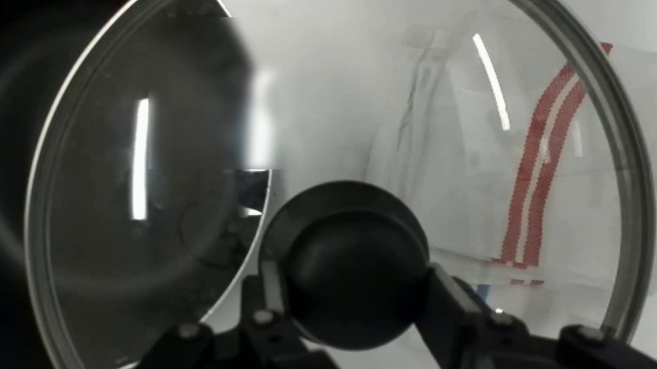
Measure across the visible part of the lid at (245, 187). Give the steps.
Real span: about 24.3 cm
Endpoints: (26, 218), (640, 132)
Span in pixels = sqrt((640 - 26)^2 + (218 - 132)^2) = 620 px
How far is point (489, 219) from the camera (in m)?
0.307
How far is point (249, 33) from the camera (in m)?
0.337
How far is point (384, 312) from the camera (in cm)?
15.6
